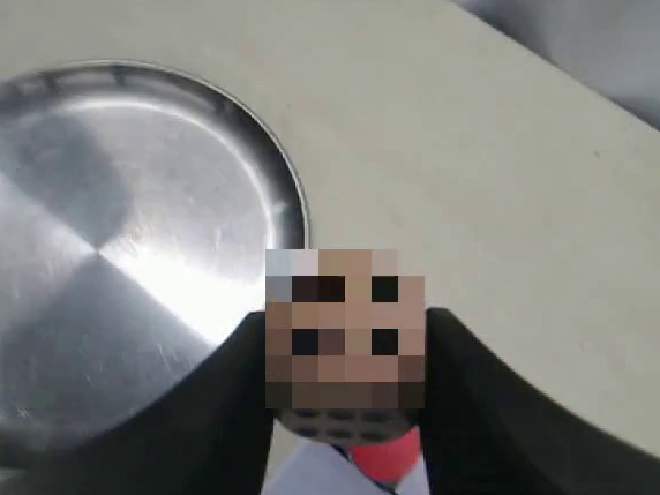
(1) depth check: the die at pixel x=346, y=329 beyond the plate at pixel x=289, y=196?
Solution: No
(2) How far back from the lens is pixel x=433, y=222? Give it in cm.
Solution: 37.3 cm
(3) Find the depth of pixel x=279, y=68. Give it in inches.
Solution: 15.8 in
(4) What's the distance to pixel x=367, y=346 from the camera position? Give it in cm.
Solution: 10.1 cm
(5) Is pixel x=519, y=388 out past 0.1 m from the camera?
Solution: No
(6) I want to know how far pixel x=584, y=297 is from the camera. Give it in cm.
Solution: 36.4 cm
